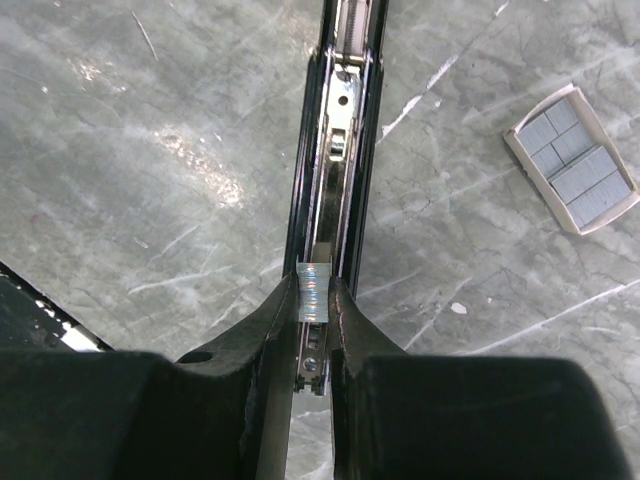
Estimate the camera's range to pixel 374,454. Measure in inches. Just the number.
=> 1.2
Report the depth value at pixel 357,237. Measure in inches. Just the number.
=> 6.5
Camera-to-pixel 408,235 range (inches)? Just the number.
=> 7.3
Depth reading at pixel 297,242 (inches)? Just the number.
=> 6.6
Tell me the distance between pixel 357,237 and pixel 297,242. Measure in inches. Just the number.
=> 1.0
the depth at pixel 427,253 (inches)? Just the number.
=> 7.3
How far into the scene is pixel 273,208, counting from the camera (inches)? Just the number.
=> 7.2
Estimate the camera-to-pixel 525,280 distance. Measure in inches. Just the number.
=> 7.4
